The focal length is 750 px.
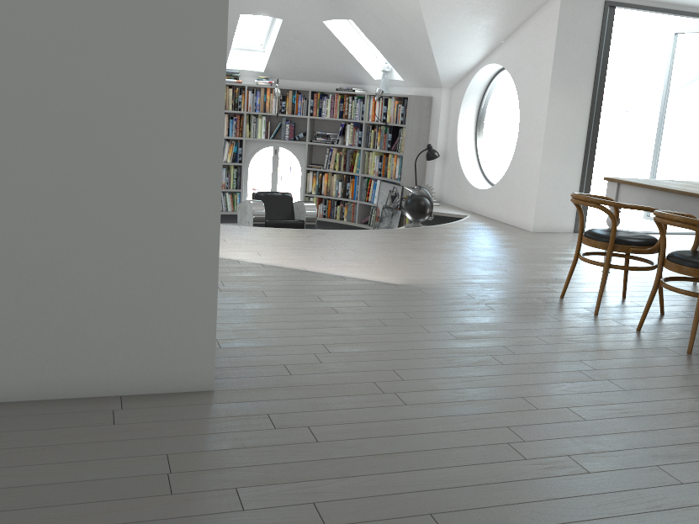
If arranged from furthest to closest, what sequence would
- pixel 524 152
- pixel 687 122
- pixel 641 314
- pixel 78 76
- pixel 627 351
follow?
pixel 687 122
pixel 524 152
pixel 641 314
pixel 627 351
pixel 78 76

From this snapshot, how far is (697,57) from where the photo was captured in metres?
36.5

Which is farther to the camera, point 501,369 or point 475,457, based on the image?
point 501,369

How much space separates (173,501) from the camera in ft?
7.23

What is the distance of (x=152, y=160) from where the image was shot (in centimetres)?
278

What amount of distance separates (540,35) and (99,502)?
6.93 metres

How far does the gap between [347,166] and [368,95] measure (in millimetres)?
1078

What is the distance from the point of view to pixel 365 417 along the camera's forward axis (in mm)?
2896

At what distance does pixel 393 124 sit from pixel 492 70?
5.53ft

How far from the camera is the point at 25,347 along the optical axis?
278 centimetres

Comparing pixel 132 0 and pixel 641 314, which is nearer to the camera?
pixel 132 0

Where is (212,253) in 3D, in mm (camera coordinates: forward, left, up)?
(2926, 538, 33)

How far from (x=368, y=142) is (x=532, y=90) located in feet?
10.7

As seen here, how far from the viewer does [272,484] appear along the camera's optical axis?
2347 mm

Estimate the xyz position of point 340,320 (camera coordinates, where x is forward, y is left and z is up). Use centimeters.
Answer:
(418, 5, -32)

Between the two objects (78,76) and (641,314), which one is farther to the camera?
(641,314)

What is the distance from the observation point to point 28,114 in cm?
261

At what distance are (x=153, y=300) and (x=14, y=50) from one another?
1014mm

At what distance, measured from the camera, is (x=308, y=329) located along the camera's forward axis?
156 inches

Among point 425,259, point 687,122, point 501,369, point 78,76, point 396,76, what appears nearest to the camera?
point 78,76

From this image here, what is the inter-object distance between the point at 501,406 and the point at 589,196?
2371 mm

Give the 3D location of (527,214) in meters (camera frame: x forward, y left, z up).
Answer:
(7.99, -1.91, 0.50)

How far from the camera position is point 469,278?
17.9 ft
